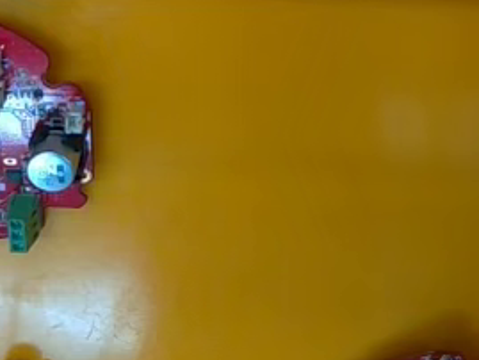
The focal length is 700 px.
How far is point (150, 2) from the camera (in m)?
0.233
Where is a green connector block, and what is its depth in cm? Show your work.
Pixel: (24, 214)
Endpoints: (24, 193), (24, 252)
Apparent size = 252 - 193 = 59 px
Real size: about 2.1 cm
Depth = focal length * real size / apparent size = 700 * 2.1 / 59 = 24.9 cm
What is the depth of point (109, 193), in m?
0.259
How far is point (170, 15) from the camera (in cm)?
23.5
